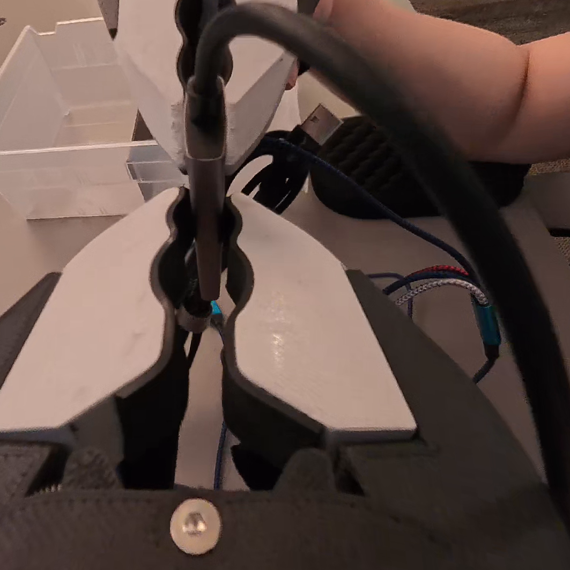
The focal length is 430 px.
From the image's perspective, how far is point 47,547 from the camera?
4.9 cm

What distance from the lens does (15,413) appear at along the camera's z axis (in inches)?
2.49

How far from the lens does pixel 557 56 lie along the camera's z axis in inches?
12.75

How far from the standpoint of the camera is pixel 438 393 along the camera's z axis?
0.08 meters

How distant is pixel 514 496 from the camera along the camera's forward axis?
6.7 cm

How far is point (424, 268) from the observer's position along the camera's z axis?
1.244 ft

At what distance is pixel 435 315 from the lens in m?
0.36

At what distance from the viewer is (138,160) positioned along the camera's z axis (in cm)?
33.1
